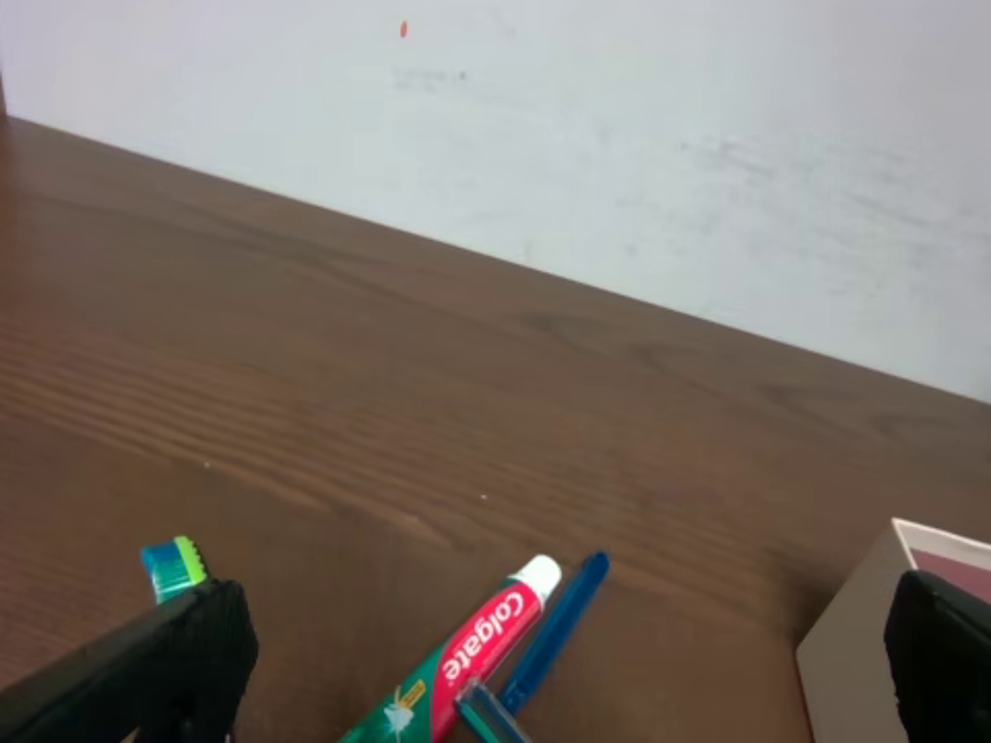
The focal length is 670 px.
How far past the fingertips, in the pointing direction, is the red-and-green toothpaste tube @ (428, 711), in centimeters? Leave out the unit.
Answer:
8.8
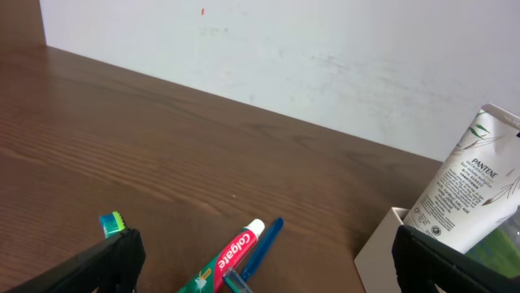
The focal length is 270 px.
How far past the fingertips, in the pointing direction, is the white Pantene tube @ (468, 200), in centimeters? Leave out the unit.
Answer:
9.5
